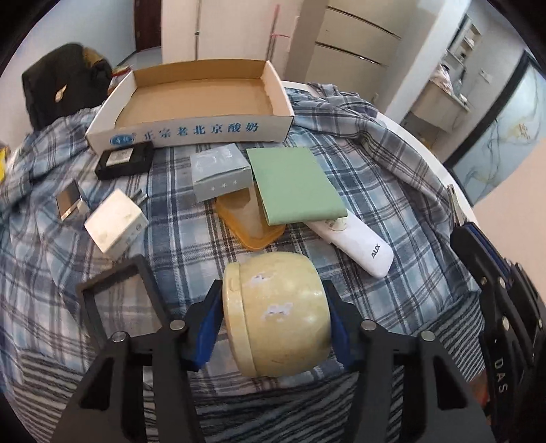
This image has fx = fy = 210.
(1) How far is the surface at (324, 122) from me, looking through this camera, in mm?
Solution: 263 millimetres
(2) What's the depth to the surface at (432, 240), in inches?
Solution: 8.4 inches
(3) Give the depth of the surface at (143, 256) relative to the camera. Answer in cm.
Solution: 13.5 centimetres
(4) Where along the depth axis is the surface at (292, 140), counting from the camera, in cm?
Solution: 24.8 centimetres
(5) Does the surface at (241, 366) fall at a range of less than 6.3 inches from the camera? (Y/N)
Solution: Y
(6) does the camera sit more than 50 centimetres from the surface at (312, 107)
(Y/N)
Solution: N
